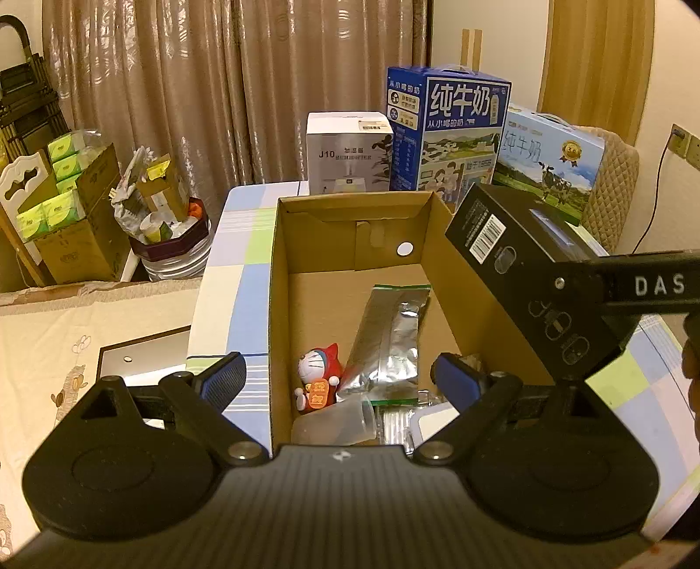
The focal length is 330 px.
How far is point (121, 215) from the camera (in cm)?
85.8
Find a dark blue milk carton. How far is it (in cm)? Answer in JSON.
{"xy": [446, 131], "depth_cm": 47.2}
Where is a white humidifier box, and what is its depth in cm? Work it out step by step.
Location: (346, 153)
Opposite edges: (306, 153), (391, 153)
Span in the image = 391 − 306 = 85 px
Actual span ≈ 13.1 cm
Depth = focal length × actual span / span in the image = 330 × 13.1 / 85 = 50.9 cm
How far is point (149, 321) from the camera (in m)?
0.75
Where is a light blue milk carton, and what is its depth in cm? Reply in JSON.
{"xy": [551, 162], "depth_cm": 58.1}
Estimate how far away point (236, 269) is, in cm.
49.6
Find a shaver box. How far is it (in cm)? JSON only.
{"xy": [516, 263], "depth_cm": 15.5}
